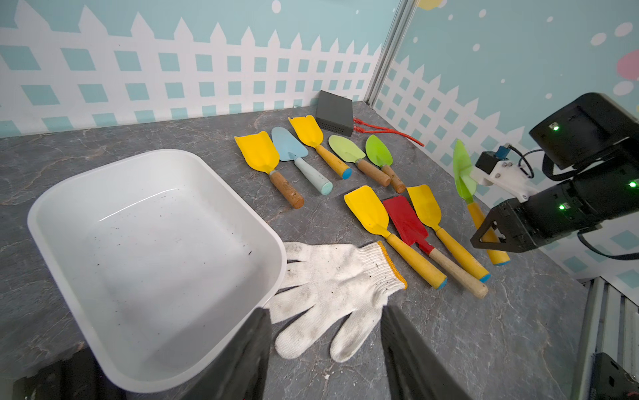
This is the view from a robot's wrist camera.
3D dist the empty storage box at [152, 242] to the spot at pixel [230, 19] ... 40 cm
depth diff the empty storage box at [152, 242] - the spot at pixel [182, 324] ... 5 cm
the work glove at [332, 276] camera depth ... 31 cm
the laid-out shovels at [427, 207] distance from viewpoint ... 46 cm
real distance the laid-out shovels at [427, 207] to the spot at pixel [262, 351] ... 45 cm
